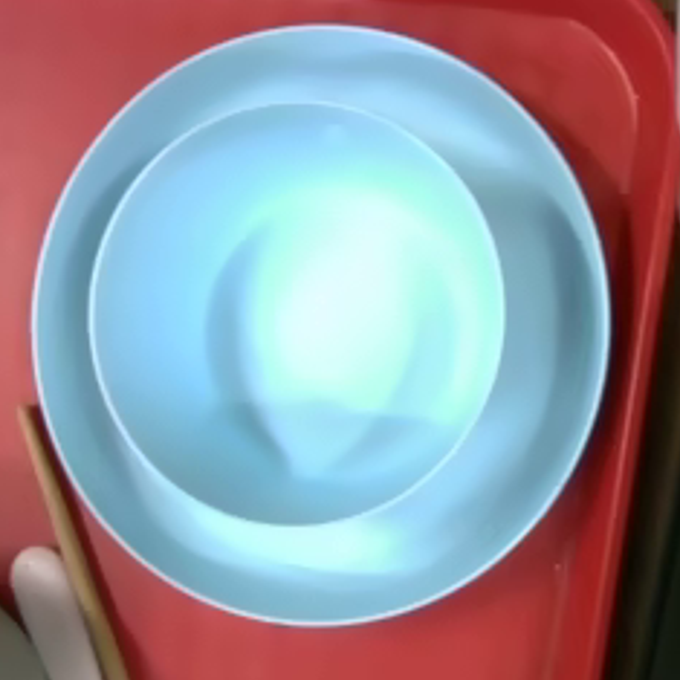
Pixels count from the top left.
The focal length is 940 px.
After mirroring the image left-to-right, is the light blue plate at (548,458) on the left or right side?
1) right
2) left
2
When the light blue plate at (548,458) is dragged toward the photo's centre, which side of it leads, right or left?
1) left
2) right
1
